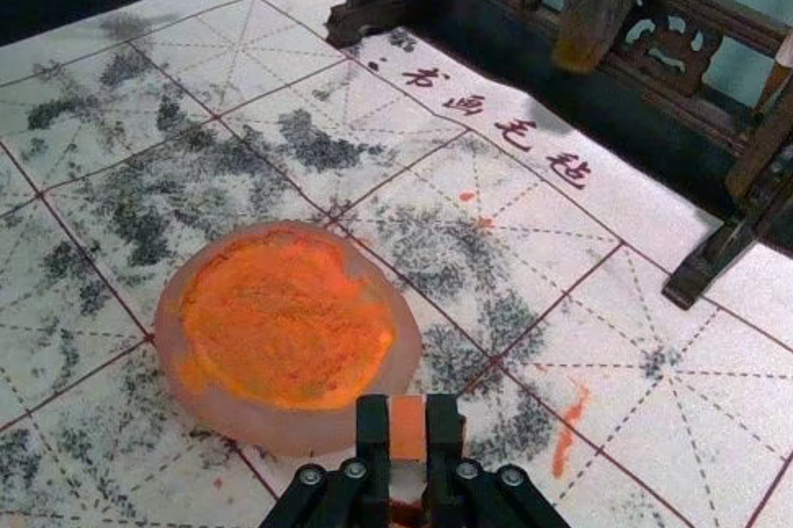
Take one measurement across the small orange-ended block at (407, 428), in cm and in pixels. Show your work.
Real span: about 1.4 cm
Endpoints: (406, 395), (408, 459)
Span in pixels = sqrt((408 - 406)^2 + (459 - 395)^2) = 64 px
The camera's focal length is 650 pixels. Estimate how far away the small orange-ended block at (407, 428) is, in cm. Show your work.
Distance = focal length * real span / span in pixels = 650 * 1.4 / 64 = 14.2 cm
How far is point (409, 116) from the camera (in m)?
0.368
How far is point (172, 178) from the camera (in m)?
0.322
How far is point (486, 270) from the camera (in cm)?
29.1
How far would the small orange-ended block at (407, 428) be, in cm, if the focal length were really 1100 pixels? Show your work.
Distance = focal length * real span / span in pixels = 1100 * 1.4 / 64 = 24.1 cm
